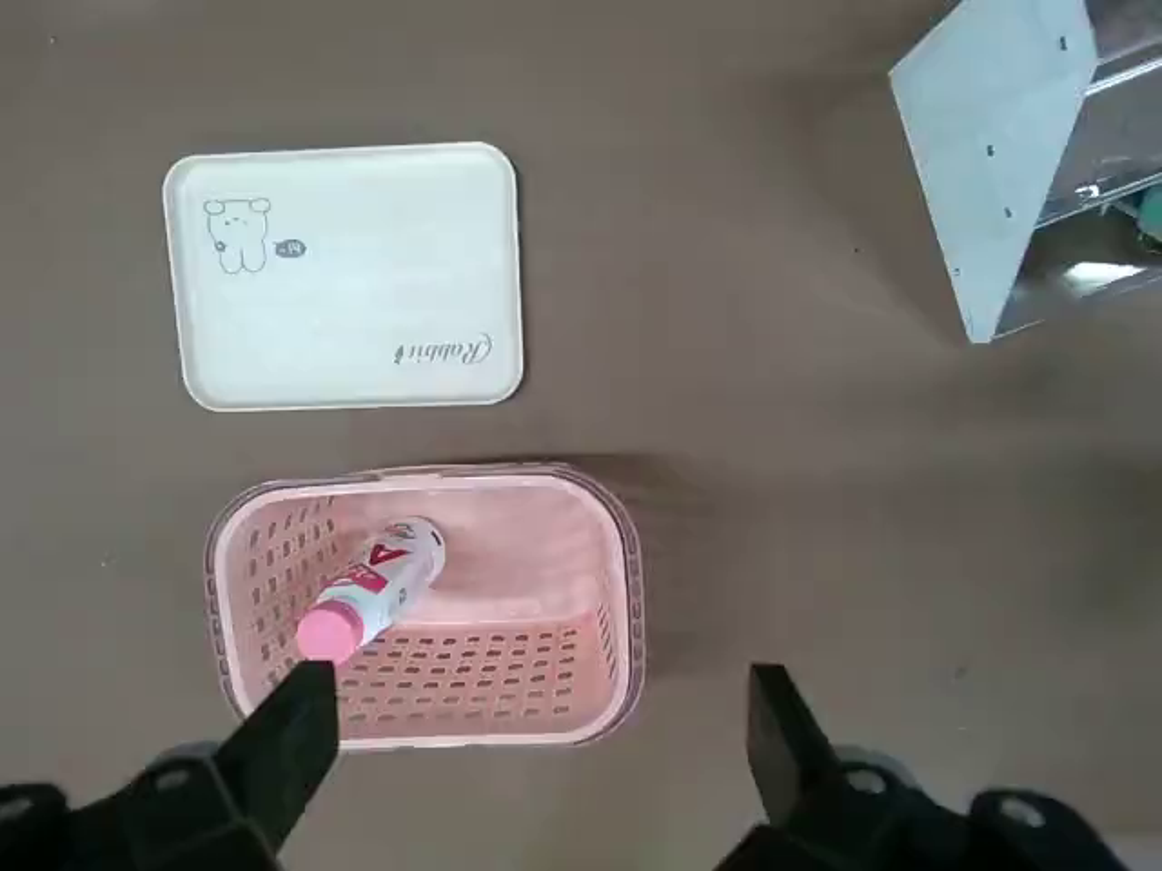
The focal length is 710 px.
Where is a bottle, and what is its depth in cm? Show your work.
Location: (373, 588)
Opposite edges: (347, 568), (396, 619)
Apparent span = sqrt((396 - 347)**2 + (619 - 568)**2) = 71 px
True span ~ 5.1 cm
Depth = focal length * true span / apparent span = 710 * 5.1 / 71 = 51.0 cm
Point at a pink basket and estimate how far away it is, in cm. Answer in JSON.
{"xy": [621, 601], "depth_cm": 47.0}
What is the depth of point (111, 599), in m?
0.672
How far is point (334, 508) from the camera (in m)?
0.633
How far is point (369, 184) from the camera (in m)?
0.605
